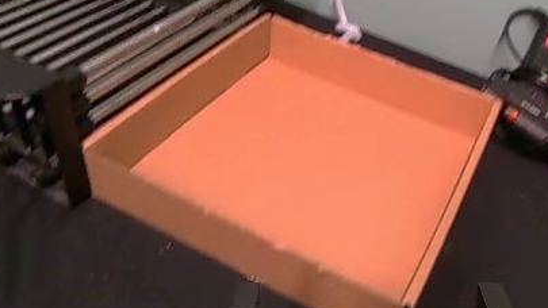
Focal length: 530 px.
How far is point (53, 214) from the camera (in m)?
0.299
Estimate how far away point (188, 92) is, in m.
0.364
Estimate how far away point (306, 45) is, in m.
0.431
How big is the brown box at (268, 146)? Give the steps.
Real size ≈ 20.0 cm
Edges: (148, 93), (449, 226)
Size in the image = sqrt((449 - 148)^2 + (226 - 93)^2) = 329 px
